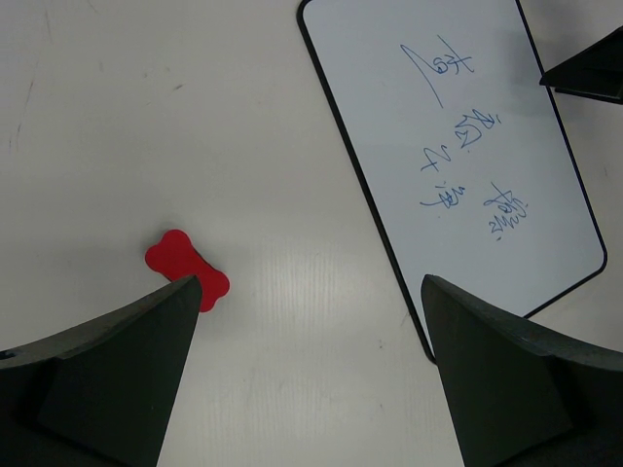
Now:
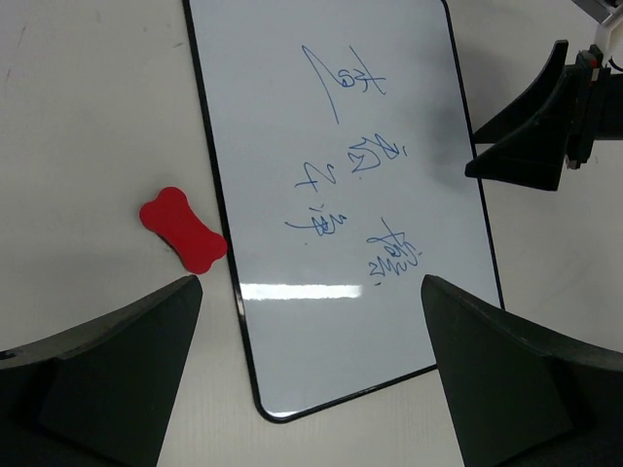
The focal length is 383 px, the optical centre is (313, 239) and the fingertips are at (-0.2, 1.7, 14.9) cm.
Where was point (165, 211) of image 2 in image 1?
[169, 253]
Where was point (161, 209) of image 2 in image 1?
[165, 251]
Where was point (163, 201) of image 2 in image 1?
[166, 244]
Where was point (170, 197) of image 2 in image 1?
[174, 239]
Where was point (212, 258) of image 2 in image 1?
[217, 295]
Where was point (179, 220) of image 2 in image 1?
[182, 260]
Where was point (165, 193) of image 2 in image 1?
[169, 235]
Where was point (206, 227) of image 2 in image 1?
[210, 265]
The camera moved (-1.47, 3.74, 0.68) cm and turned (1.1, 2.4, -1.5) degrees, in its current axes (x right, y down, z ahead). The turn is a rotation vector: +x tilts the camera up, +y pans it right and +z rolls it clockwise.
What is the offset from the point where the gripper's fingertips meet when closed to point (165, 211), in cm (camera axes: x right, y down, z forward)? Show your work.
Match in image 1: (169, 253)
Lens distortion: small
Corrected for the turn = (169, 253) rotated by (-1.1, -2.4, 1.5) degrees = (150, 257)
Disparity in y = 257 - 211 = 46 px
Pixels from centre = 257 - 239 = 18 px
Depth = (focal length * move down - pixels from centre * move ahead) / disparity = (383 * 3.74 - 18 * 0.68) / 46 = (1432.42 - 12.24) / 46 = 1420.18 / 46 = 30.9 cm
Right of the camera = (x - centre x) * depth / focal length = (165 - 313) * 30.9 / 383 = -11.9 cm
Down from the camera = (y - centre y) * depth / focal length = (211 - 239) * 30.9 / 383 = -2.3 cm
From the fingertips = (right, down, depth) - fingertips = (-11.9, -2.3, 30.9) - (-0.2, 1.7, 14.9) = (-11.7, -4.0, 16.0) cm
Would closing now pinch that exact spot? no
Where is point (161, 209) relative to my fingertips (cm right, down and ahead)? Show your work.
Match in image 1: (165, 251)
Lens distortion: small
Corrected for the turn = (165, 251) rotated by (-1.1, -2.4, 1.5) degrees = (146, 254)
Disparity in y = 254 - 209 = 45 px
Pixels from centre = 254 - 239 = 15 px
Depth = (focal length * move down - pixels from centre * move ahead) / disparity = (383 * 3.74 - 15 * 0.68) / 45 = (1432.42 - 10.2) / 45 = 1422.22 / 45 = 31.6 cm
Right of the camera ~ -12.7 cm
Down from the camera ~ -2.5 cm
From the fingertips = (right, down, depth) - fingertips = (-12.7, -2.5, 31.6) - (-0.2, 1.7, 14.9) = (-12.5, -4.2, 16.7) cm
Would closing now pinch that exact spot? no
